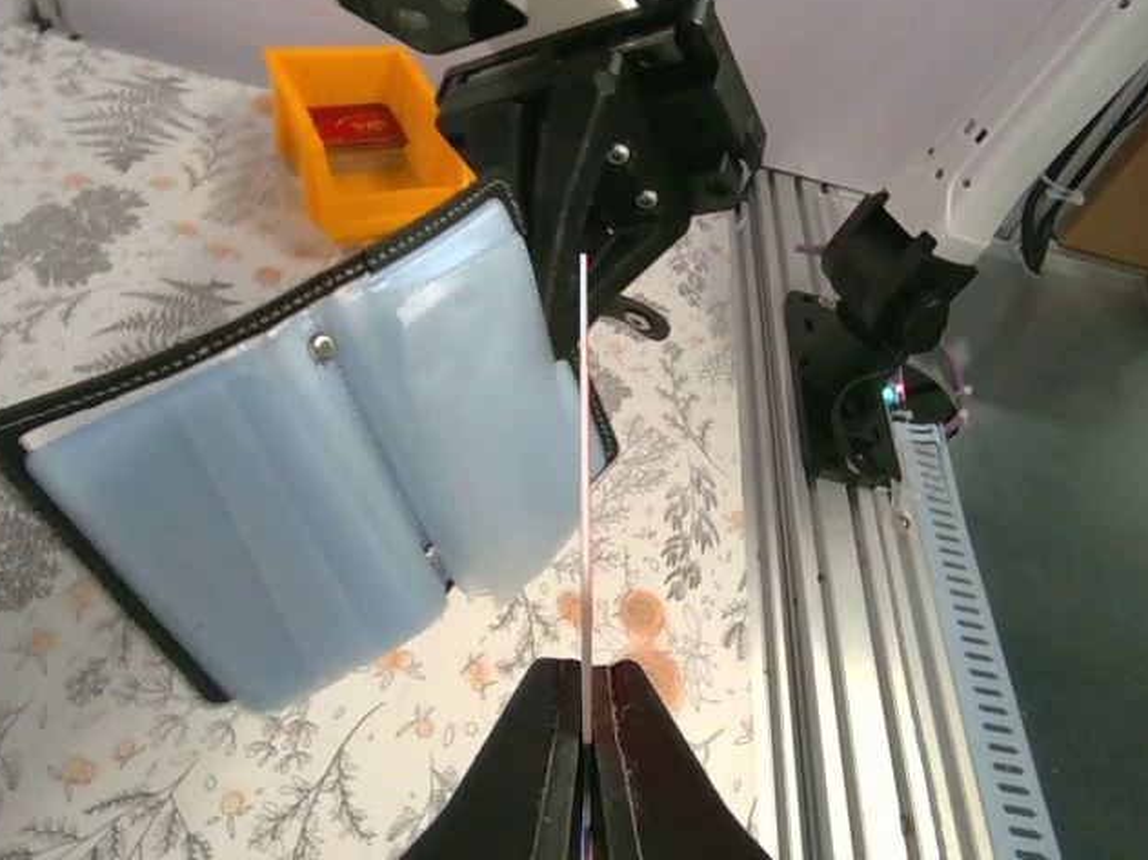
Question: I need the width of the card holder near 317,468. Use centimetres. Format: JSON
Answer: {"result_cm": 12.8}

